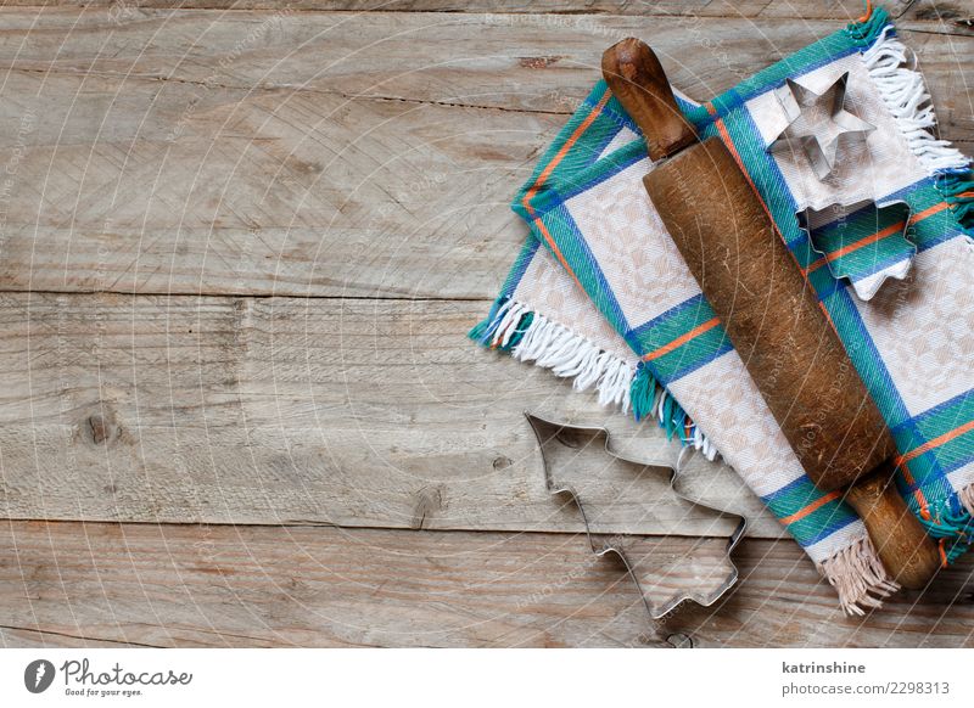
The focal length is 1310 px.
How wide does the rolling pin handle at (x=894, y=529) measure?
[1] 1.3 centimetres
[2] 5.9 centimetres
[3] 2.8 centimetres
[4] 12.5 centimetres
3

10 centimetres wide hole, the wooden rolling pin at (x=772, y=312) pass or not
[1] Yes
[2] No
1

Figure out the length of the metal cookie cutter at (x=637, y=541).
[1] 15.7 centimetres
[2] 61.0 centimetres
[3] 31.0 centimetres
1

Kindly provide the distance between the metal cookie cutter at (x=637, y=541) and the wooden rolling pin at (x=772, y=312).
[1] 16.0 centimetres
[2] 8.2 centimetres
1

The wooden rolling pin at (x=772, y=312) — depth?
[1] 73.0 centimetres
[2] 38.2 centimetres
1

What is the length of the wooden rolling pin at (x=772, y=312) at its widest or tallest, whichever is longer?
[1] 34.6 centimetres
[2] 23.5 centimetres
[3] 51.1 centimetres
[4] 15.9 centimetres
1

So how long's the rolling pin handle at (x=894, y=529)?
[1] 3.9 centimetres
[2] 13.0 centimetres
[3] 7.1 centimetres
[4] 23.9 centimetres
3

